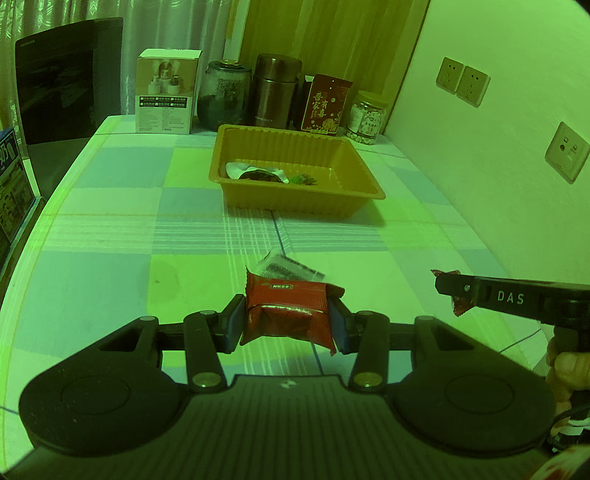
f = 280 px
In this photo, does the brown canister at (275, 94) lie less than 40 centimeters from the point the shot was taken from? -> No.
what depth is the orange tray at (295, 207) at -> 43.2 centimeters.
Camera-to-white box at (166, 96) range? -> 49.7 centimeters.
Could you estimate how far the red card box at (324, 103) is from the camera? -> 64.2 centimeters.
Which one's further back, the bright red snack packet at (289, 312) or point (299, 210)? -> Point (299, 210).
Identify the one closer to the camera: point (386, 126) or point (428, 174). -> Point (428, 174).
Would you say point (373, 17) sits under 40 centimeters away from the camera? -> No.
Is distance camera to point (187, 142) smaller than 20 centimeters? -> No.
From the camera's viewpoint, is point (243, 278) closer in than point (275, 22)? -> Yes.
